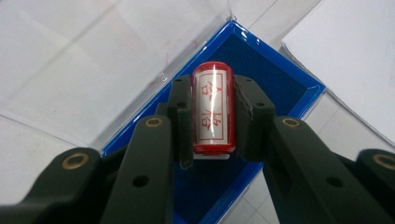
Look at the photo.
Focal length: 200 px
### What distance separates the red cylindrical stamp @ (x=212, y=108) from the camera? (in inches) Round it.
4

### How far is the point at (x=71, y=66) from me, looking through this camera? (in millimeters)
163

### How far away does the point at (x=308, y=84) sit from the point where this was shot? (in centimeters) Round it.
14

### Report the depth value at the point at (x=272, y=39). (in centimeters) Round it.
16

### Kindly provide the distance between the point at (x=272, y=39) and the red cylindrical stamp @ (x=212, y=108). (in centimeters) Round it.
10

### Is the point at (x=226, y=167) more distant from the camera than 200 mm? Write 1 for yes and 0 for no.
0

